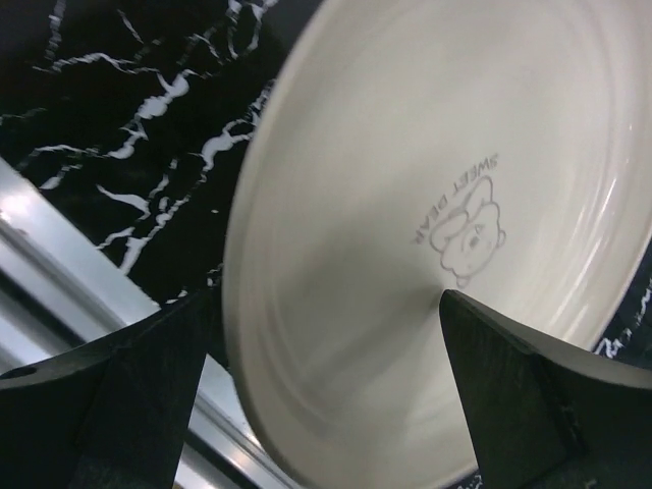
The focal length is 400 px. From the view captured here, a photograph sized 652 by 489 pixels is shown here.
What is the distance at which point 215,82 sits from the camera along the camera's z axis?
20.3 cm

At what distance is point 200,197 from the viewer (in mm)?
200

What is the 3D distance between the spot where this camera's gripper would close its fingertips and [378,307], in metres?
0.023

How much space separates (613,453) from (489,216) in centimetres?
10.0

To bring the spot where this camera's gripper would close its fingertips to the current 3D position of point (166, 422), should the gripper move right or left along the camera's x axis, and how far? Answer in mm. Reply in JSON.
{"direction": "left", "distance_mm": 43}

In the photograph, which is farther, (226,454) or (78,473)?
(226,454)

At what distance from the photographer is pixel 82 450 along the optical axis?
0.071 metres

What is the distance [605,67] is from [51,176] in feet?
0.750

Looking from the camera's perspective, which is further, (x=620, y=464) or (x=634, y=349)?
(x=634, y=349)

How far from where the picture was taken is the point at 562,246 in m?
0.176

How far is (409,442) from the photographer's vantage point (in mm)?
149

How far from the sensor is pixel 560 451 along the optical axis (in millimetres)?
75

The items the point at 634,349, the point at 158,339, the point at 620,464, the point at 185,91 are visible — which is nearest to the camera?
the point at 620,464

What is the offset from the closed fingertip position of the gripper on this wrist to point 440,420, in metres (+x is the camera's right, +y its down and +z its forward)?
(0.045, 0.048, 0.006)

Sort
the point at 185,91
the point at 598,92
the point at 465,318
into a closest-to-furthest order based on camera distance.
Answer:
the point at 465,318, the point at 598,92, the point at 185,91

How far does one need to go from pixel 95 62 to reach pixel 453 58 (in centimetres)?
16.0

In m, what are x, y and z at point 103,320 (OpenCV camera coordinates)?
(-0.104, 0.033, 0.182)

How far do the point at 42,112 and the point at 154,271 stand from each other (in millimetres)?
83

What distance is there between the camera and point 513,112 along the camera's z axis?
0.138m

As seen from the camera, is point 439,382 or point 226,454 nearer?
point 439,382

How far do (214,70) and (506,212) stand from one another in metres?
0.157

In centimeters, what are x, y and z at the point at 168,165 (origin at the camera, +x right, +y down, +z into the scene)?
(-7.9, -4.1, 19.4)

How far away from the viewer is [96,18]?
0.180 metres

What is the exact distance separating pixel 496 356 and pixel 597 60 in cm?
11.8

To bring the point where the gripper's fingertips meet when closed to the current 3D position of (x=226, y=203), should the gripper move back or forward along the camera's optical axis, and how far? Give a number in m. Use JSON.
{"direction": "forward", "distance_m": 0.057}

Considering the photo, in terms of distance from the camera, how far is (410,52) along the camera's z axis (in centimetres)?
10.6

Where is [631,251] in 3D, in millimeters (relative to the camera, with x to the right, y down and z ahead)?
(137, 1, 180)
